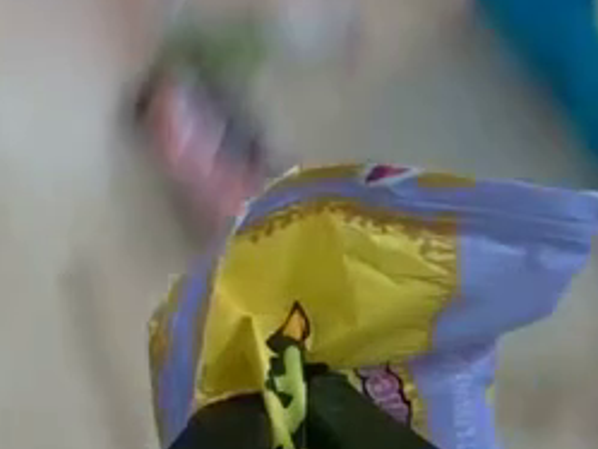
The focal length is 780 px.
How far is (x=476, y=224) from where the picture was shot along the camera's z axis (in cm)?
10.9

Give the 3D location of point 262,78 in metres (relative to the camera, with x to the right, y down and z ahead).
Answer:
(-0.014, -0.054, 0.293)

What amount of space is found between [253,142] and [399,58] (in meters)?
0.062

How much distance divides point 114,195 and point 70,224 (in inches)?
0.73

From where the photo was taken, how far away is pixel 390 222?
0.108 meters

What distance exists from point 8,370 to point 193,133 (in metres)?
0.106

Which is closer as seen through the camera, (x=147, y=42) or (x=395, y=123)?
(x=395, y=123)

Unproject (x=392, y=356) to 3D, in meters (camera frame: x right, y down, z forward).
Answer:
(0.013, 0.018, 0.109)

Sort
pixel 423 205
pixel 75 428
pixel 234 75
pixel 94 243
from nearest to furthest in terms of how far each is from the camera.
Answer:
pixel 423 205 → pixel 75 428 → pixel 94 243 → pixel 234 75

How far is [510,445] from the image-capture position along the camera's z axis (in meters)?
0.231

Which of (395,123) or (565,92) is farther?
(395,123)

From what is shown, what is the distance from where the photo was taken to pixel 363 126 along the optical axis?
11.09 inches

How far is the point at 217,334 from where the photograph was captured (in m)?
0.103

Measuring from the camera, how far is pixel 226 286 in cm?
10.6

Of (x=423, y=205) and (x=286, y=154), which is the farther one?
(x=286, y=154)

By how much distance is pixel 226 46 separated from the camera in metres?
0.300

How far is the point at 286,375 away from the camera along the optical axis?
9.6 centimetres

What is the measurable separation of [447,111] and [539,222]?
0.577 feet

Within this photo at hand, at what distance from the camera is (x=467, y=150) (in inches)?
10.81

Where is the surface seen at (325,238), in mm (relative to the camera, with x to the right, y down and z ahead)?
(3, 2, 107)

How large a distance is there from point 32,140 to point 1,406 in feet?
0.334

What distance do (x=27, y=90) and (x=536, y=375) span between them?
8.30 inches

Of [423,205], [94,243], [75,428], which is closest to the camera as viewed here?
[423,205]
